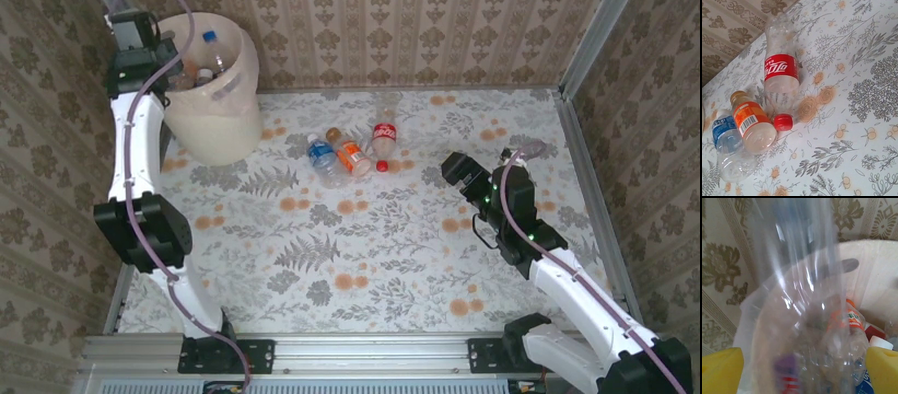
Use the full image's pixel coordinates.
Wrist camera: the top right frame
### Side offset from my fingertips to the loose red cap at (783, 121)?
1.2 centimetres left, approximately.

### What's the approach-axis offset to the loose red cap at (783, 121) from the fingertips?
20.8 centimetres ahead.

